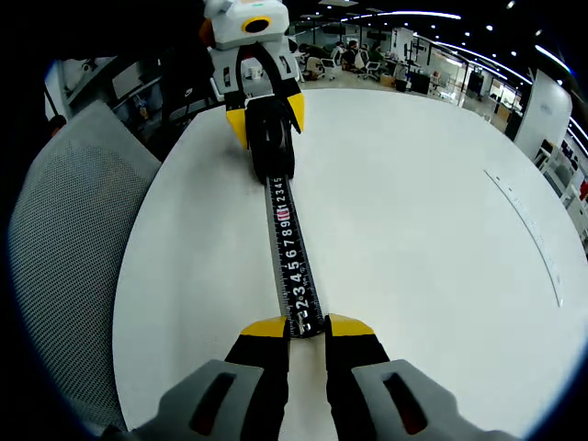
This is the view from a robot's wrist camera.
Relative to the camera, the spot at <145, 163> sits at a depth of 10 in.
In the real scene, the spot at <163, 243> and the spot at <250, 280> are separated by 4 in, point to point.
Between the spot at <231, 240> and the spot at <418, 139>, the lens is nearest to the spot at <231, 240>.
The camera is separated from the spot at <250, 280> by 6 in.
The nearer to the camera, of the spot at <163, 243> and the spot at <256, 323>, is the spot at <256, 323>.
The distance between the camera and the spot at <454, 323> comes out to 4 in.
Between the spot at <454, 323> and the spot at <231, 240>, the distance is 8 in.
